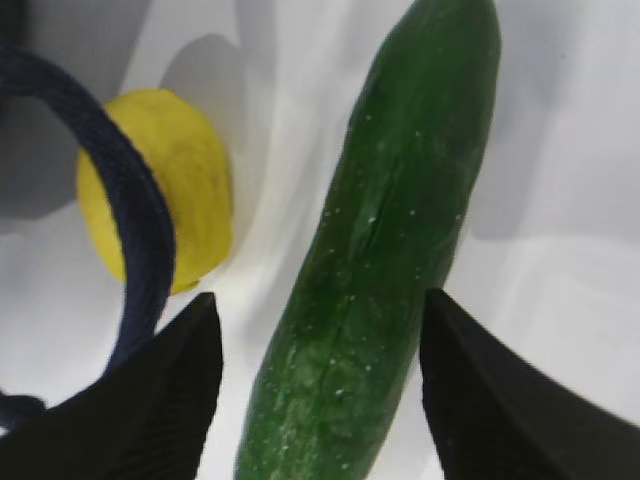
Q: Need the vertical delta between the gripper's pointing axis and the lemon seen at [185, 170] in tool coordinates. In centimeters, please. Just the number. Positive means up.
A: +1.4
Q: The lemon seen at [185, 170], left or right of the fingertips, and how much in centimeters? Just the number. Positive means right.
A: -4.8
Q: Along the approach axis only, how far from the fingertips to the lemon seen at [185, 170] in centimeters? Just the number.
A: 7.9
